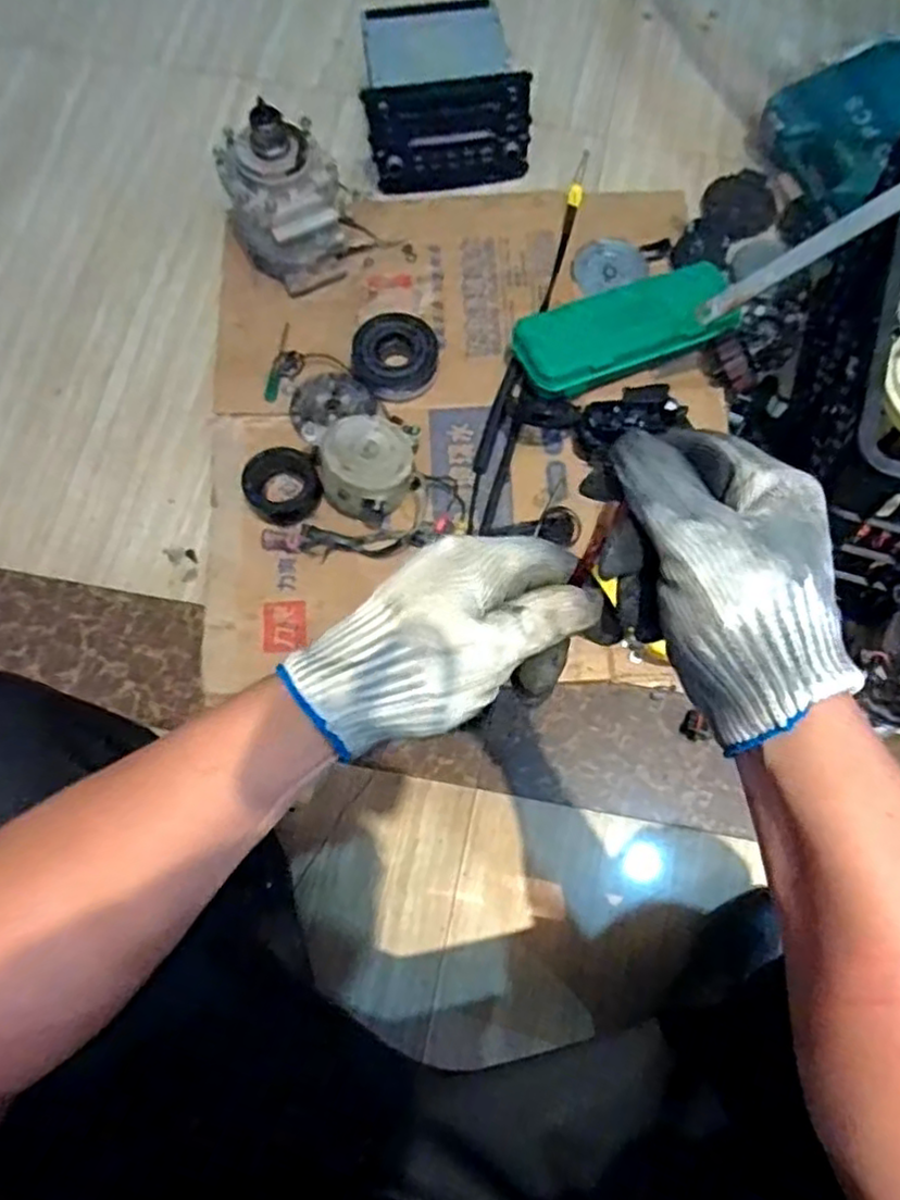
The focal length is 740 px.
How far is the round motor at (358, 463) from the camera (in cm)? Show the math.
Opposite edges: (368, 415), (368, 526)
Actual span ~ 12.8 cm
Apparent span = 526 - 415 = 111 px
Distance = focal length * actual span / apparent span = 740 * 12.8 / 111 = 85.3 cm
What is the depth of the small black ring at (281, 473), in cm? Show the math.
Opposite edges: (240, 485), (322, 485)
Actual span ~ 9.7 cm
Apparent span = 322 - 240 = 82 px
Distance = focal length * actual span / apparent span = 740 * 9.7 / 82 = 87.5 cm
